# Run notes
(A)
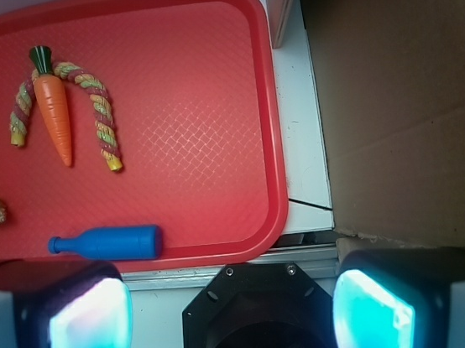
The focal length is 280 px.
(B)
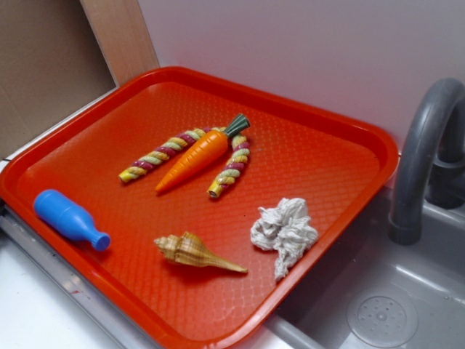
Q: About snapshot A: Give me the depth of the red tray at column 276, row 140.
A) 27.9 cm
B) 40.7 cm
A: A
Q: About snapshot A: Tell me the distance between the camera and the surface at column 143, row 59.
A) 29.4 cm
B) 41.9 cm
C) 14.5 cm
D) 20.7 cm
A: A
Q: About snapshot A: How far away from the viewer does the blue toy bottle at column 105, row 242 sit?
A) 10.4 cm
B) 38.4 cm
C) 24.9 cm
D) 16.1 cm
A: C
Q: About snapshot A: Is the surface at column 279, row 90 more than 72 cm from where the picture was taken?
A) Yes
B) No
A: B
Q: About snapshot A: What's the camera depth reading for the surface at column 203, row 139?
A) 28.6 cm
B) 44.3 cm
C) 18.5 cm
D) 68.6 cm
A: A
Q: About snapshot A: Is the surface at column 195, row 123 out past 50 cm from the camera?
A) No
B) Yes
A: A
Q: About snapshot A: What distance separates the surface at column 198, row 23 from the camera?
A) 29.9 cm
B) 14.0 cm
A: A
